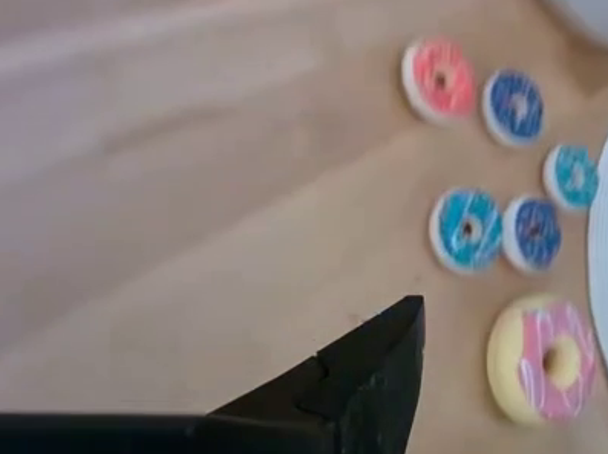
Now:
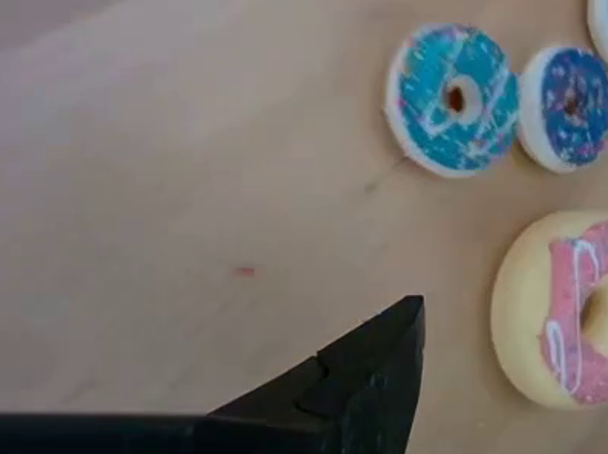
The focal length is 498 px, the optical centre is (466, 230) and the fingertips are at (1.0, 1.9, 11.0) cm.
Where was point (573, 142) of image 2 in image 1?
[535, 253]
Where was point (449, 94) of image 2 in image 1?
[464, 225]
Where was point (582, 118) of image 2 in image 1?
[541, 238]
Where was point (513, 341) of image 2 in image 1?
[500, 372]
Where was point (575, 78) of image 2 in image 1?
[535, 215]
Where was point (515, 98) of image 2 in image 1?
[500, 227]
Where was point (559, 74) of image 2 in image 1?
[526, 213]
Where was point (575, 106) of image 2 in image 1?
[536, 231]
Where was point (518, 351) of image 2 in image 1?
[503, 379]
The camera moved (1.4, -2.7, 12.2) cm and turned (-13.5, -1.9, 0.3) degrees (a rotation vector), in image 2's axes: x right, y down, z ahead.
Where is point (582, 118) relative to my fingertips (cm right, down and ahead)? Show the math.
Match in image 1: (541, 238)
Lens distortion: small
With the camera's turn undone = (541, 238) rotated by (13.5, 1.9, -0.3) degrees = (560, 118)
Parallax in x = 560 - 582 = -22 px
Pixels from centre = 560 - 466 = 94 px
Depth = (focal length * move right - pixels from centre * move ahead) / parallax = (498 * 1.4 - 94 * 12.2) / (-22) = (697.2 - 1146.8) / (-22) = -449.6 / (-22) = 20.4 cm
Right of the camera = (x - centre x) * depth / focal length = (582 - 466) * 20.4 / 498 = 4.8 cm
Down from the camera = (y - centre y) * depth / focal length = (118 - 230) * 20.4 / 498 = -4.6 cm
Offset = (right, down, depth) - fingertips = (4.8, -4.6, 20.4) - (1.0, 1.9, 11.0) = (3.8, -6.5, 9.4) cm
Between the fingers? no
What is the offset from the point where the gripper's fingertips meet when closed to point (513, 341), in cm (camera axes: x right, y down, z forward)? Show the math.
Match in image 1: (500, 372)
Lens distortion: small
With the camera's turn undone = (500, 372) rotated by (13.5, 1.9, -0.3) degrees = (516, 251)
Parallax in y = 251 - 341 = -90 px
Pixels from centre = 251 - 230 = 21 px
Depth = (focal length * move down - pixels from centre * move ahead) / parallax = (498 * (-2.7) - 21 * 12.2) / (-90) = (-1344.6 - 256.2) / (-90) = -1600.8 / (-90) = 17.8 cm
Right of the camera = (x - centre x) * depth / focal length = (513 - 466) * 17.8 / 498 = 1.7 cm
Down from the camera = (y - centre y) * depth / focal length = (341 - 230) * 17.8 / 498 = 4.0 cm
Offset = (right, down, depth) - fingertips = (1.7, 4.0, 17.8) - (1.0, 1.9, 11.0) = (0.7, 2.1, 6.8) cm
Between the fingers? no
